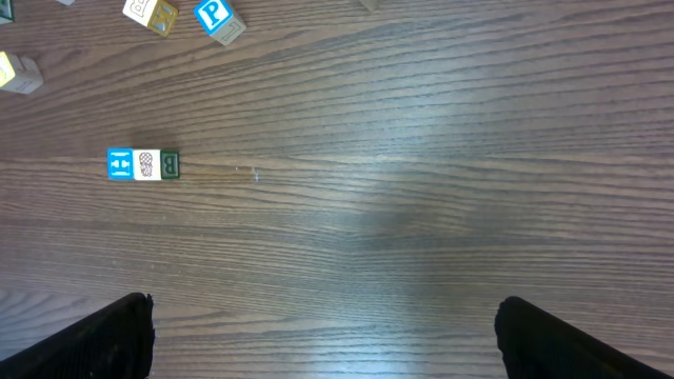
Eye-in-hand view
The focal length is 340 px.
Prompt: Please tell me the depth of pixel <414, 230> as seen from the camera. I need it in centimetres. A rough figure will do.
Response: Approximately 32 cm

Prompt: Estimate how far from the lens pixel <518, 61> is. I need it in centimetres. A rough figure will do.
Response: Approximately 29 cm

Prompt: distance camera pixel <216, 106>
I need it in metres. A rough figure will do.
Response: Approximately 0.35 m

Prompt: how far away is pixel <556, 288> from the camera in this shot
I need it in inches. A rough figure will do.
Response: Approximately 12 in

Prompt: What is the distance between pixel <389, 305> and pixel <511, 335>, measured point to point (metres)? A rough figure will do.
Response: Approximately 0.25 m

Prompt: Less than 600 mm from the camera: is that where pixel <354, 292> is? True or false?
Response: True

